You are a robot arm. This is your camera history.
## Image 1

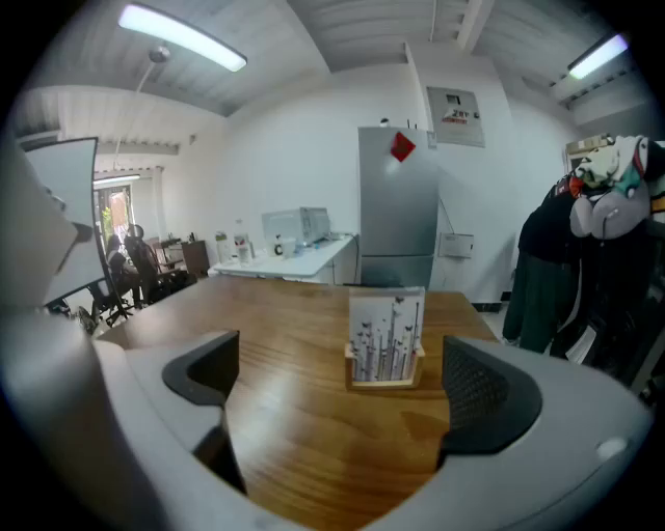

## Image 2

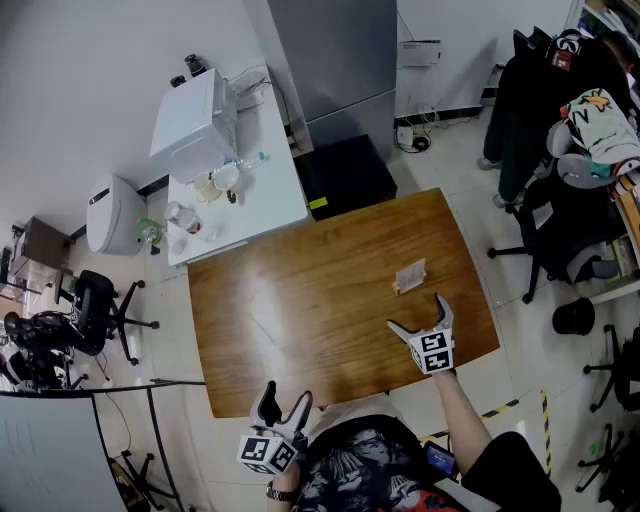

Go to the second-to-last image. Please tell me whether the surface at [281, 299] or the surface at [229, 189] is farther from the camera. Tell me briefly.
The surface at [229, 189] is farther.
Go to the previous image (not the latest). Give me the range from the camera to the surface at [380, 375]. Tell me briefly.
202 millimetres, roughly.
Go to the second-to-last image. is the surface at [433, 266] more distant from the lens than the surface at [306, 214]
yes
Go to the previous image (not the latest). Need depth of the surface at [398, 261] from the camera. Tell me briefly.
1026 millimetres from the camera.
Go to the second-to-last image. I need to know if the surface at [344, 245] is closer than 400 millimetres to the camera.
no
